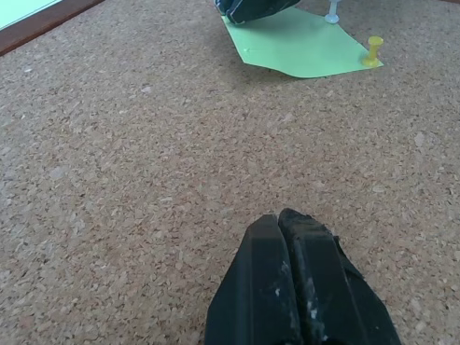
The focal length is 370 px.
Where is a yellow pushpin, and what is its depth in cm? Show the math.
Position in the image: (375, 42)
Edge pixels: (370, 67), (374, 36)
Span in the image = √((374 − 370)² + (67 − 36)²) = 31 px
Actual span ≈ 1.3 cm
Distance from the camera = focal length × actual span / span in the image = 370 × 1.3 / 31 = 15.5 cm
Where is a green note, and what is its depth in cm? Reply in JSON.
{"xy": [292, 42], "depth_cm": 17.7}
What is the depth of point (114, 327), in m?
0.09
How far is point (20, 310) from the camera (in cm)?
9.1
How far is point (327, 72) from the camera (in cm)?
16.6
